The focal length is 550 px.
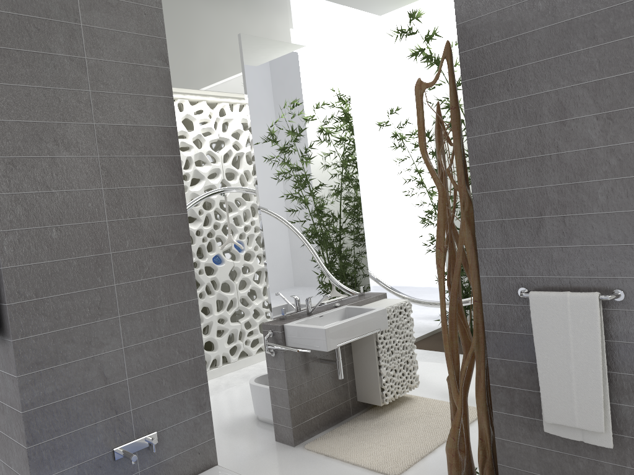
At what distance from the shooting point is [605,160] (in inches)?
87.1

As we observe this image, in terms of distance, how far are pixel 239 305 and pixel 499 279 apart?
4.28 meters

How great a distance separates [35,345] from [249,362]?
459 cm

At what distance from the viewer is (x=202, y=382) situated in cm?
256

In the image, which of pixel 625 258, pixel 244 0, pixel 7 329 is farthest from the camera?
pixel 244 0

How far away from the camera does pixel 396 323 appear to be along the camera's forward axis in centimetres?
421

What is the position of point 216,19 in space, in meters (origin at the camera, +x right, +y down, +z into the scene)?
(-1.08, -2.33, 5.87)

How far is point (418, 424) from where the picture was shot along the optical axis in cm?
387

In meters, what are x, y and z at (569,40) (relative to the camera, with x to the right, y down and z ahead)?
(1.04, -0.81, 2.25)

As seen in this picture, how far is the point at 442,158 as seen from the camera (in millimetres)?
3009

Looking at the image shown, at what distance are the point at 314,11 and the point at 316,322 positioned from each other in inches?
341

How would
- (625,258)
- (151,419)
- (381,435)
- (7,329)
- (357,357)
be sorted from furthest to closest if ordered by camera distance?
(357,357), (381,435), (151,419), (625,258), (7,329)

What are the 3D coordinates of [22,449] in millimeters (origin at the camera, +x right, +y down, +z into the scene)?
(-1096, 789, 2043)

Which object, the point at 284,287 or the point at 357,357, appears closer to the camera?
the point at 284,287

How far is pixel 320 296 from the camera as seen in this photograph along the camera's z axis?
4.18 meters

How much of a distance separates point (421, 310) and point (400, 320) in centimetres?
445

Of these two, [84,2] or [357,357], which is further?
[357,357]

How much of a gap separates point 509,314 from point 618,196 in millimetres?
712

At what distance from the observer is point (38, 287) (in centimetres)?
206

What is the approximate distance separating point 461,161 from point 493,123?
31 centimetres

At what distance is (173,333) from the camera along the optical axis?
246 cm

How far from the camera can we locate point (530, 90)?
7.82 ft
